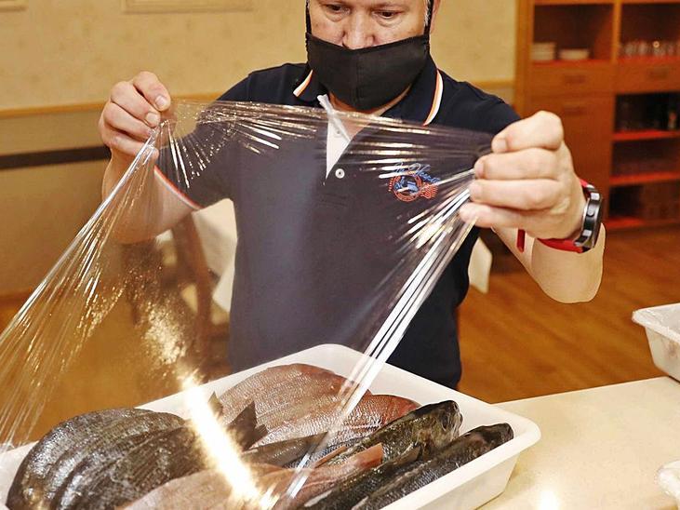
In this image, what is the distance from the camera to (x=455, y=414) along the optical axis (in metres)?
1.10

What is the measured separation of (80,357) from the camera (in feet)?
3.66

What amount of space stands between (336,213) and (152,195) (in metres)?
0.30

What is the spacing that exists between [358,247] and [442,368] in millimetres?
334

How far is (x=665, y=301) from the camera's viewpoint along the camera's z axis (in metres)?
4.31

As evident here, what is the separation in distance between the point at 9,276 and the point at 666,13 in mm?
4383

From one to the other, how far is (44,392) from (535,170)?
26.5 inches

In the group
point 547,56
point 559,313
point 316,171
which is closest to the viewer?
point 316,171

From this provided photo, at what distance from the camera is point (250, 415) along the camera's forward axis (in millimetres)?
1016

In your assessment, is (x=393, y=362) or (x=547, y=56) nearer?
(x=393, y=362)

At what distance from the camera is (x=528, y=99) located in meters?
5.08

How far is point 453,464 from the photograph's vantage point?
1017 millimetres

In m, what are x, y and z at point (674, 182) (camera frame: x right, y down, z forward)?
(2.17, -0.47, 5.61)

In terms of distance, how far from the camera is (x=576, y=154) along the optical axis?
5.25 meters

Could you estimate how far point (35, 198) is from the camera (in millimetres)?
4407

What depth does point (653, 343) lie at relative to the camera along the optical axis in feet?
4.84

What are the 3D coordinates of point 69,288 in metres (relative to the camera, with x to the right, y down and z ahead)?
(-0.38, 0.05, 1.18)

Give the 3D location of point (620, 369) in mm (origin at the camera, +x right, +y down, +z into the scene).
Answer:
(1130, 460, 3475)

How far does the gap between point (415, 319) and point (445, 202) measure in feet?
0.93

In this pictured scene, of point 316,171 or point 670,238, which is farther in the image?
point 670,238

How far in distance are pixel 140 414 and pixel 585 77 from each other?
467 cm

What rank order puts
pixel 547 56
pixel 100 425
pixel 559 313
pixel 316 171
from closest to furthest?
pixel 100 425 → pixel 316 171 → pixel 559 313 → pixel 547 56

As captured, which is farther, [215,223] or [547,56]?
[547,56]
